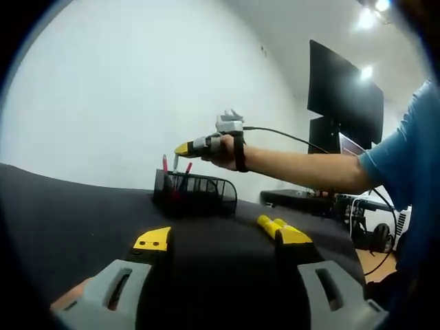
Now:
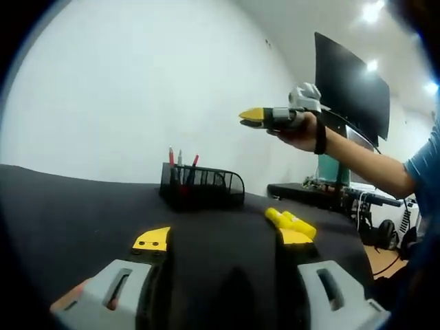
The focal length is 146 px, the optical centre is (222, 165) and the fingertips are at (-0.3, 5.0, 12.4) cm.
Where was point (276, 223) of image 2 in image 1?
[268, 229]
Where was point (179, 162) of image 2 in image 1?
[174, 169]
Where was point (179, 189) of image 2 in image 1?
[172, 195]
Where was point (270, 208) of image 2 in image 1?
[262, 215]
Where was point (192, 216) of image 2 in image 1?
[185, 222]
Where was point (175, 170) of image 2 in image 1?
[168, 177]
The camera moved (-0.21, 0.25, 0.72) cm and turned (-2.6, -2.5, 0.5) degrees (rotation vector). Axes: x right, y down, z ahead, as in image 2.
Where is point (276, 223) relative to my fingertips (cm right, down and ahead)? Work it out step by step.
In image 1: (268, 229)
Lens distortion: too large to triangulate
Depth ≈ 27.9 cm
Right of the camera ≈ 11.5 cm
Down from the camera ≈ 12.3 cm
From the fingertips = (right, down, depth) - fingertips = (11.5, 12.3, 27.9) - (-0.3, 5.0, 12.4) = (11.8, 7.3, 15.5) cm
Would the fingertips close on that exact spot? no
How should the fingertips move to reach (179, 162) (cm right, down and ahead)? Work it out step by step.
In image 1: (174, 169)
Lens distortion: small
Without the rotation = (174, 169) rotated by (2.6, 2.5, -0.5) degrees = (181, 163)
Disparity in x = 181 - 179 = 2 px, too small to triangulate
Depth ≈ 36.4 cm
Right of the camera ≈ -11.1 cm
Down from the camera ≈ -0.8 cm
From the fingertips = (right, down, depth) - fingertips = (-11.1, -0.8, 36.4) - (-0.3, 5.0, 12.4) = (-10.8, -5.8, 24.0) cm
Would the fingertips close on that exact spot? no
